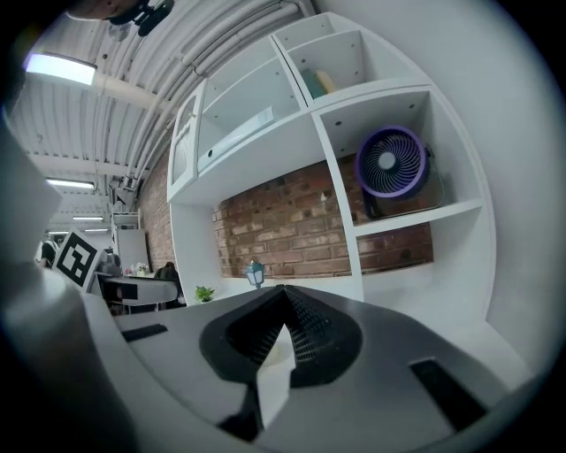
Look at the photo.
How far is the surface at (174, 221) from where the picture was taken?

~548 millimeters

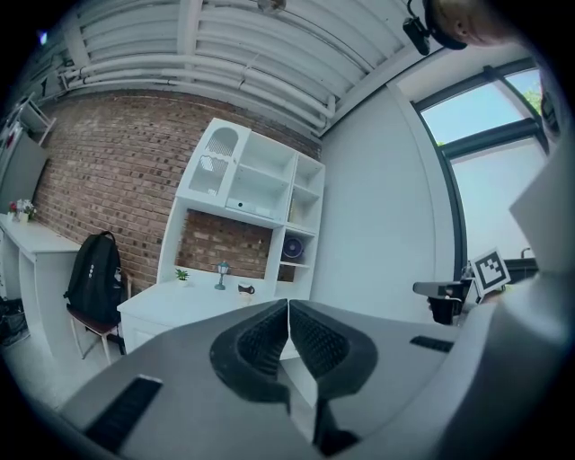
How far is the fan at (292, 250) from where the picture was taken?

~1019 millimeters

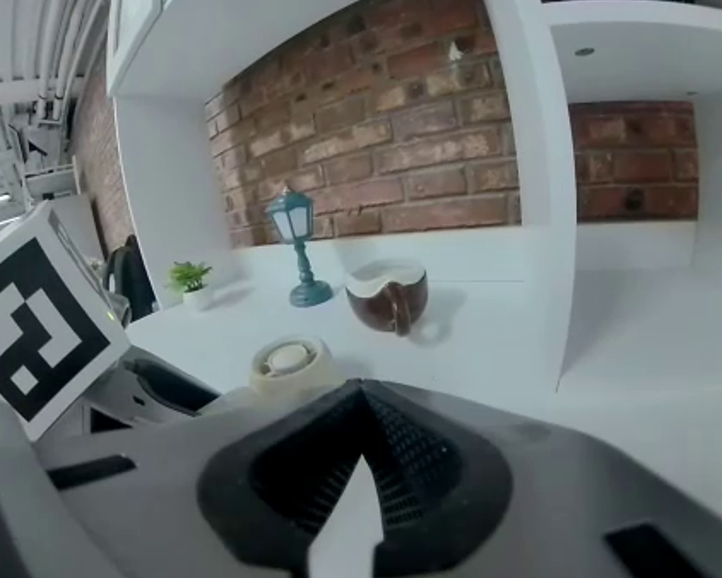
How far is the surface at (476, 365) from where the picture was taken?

~227 millimeters

